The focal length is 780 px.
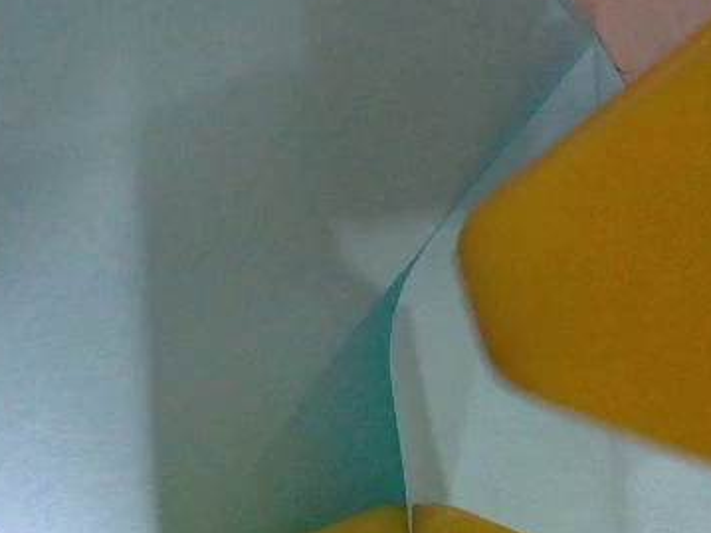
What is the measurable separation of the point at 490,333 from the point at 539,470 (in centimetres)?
4.8

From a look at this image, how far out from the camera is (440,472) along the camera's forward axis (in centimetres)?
9.9

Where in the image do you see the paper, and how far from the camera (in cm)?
[80,76], 8.1 cm

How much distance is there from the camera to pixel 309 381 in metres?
0.091

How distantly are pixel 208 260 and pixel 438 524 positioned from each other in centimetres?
3.8

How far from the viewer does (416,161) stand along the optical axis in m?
0.099

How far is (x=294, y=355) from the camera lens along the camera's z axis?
9.1 cm

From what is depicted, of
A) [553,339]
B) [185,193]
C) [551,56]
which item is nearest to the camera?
[553,339]

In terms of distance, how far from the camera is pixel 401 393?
0.097 m

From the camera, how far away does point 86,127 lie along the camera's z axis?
0.265 feet

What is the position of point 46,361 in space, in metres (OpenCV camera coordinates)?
(-0.030, 0.009, 0.079)

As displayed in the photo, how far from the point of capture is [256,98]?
0.089m

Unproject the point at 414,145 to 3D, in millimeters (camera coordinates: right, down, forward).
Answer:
(8, -15, 99)

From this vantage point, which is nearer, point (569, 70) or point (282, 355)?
point (282, 355)

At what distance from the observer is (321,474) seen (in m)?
0.092

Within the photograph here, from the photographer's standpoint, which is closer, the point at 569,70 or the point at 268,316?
the point at 268,316

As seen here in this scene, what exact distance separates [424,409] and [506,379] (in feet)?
0.108

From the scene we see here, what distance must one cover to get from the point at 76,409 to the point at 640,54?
0.309 ft
